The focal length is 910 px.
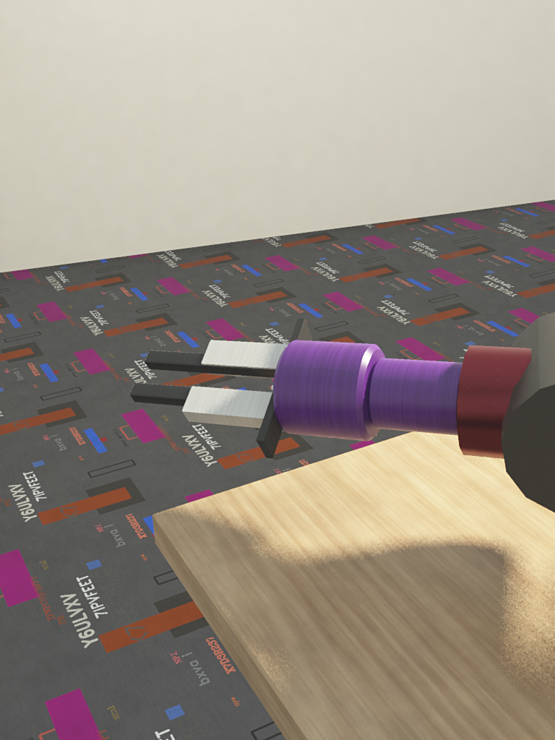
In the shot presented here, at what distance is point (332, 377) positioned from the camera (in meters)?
0.595

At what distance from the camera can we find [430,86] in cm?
327.2

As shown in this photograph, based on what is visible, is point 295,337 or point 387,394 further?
point 295,337

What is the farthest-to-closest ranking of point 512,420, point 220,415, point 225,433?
point 225,433, point 220,415, point 512,420

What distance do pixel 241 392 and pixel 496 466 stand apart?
0.219m

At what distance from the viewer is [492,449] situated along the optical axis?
564 millimetres

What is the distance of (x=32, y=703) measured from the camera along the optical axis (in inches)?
54.53

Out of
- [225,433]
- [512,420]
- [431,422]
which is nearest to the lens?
[512,420]

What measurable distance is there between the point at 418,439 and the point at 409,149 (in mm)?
2769

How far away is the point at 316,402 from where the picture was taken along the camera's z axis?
599mm

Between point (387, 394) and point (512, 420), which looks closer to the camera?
point (512, 420)

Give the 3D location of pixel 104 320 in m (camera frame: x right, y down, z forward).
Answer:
(-0.513, -0.147, 2.685)

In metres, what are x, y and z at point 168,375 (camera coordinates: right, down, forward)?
(-0.283, 0.014, 2.355)

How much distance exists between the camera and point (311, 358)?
1.991 feet

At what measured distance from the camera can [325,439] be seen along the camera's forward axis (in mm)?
2051

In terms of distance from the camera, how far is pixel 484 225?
3374mm

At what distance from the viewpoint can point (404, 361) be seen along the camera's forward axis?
0.600 m

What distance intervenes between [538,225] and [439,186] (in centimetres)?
39.6

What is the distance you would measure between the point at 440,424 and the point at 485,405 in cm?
3.9

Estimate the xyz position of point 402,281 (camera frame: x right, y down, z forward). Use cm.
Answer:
(39.9, -28.3, 289.8)

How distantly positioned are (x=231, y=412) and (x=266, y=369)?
0.139ft

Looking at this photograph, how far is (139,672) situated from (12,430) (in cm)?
86.7

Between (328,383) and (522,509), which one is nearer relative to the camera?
(328,383)
